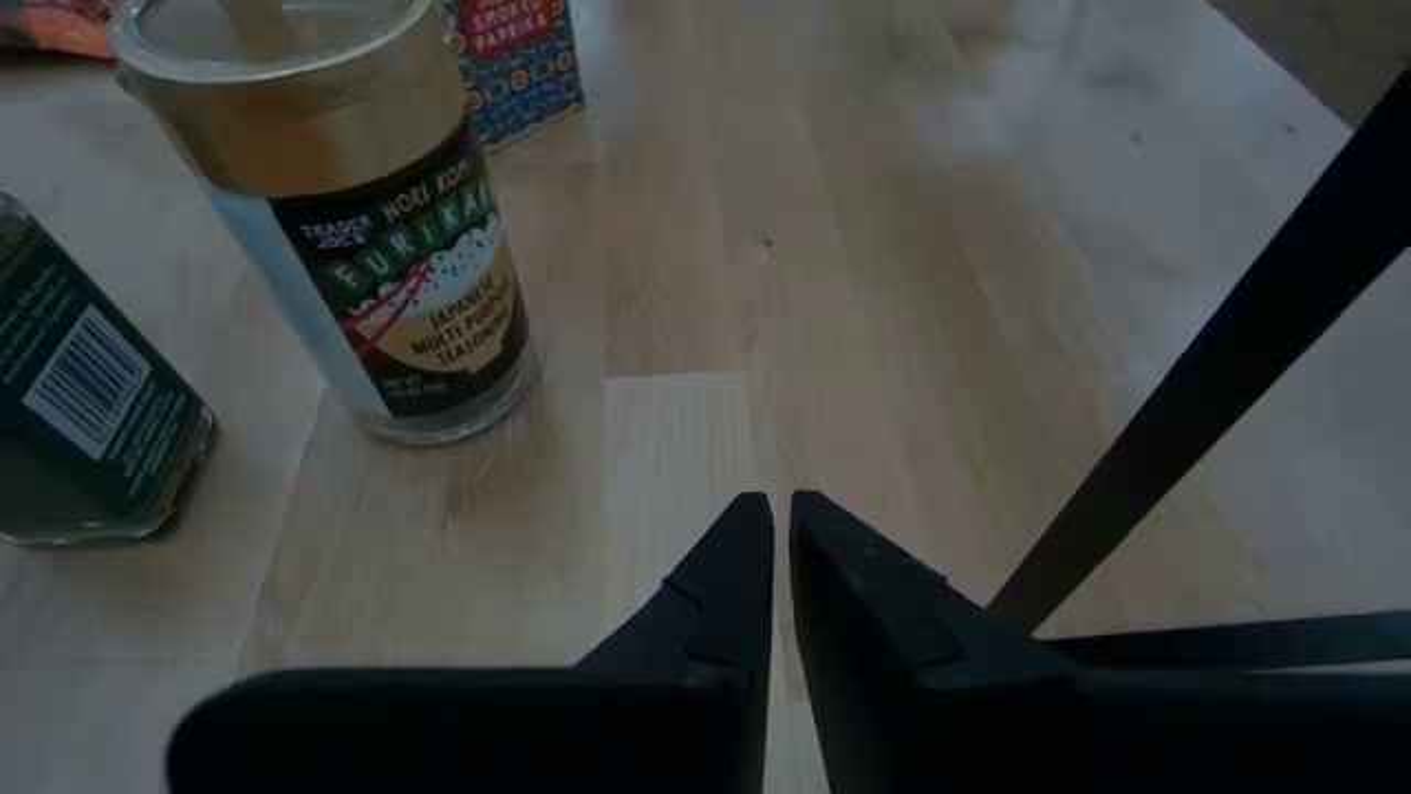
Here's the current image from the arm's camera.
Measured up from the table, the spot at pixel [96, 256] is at 0.000 metres.
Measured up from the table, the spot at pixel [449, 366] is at 0.028 metres.
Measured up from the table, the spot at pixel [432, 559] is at 0.000 metres.
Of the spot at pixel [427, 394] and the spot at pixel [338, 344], the spot at pixel [427, 394] is lower.
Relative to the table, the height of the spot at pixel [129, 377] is 0.037 metres.
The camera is 0.179 metres above the table.
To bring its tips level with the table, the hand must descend 0.081 metres.
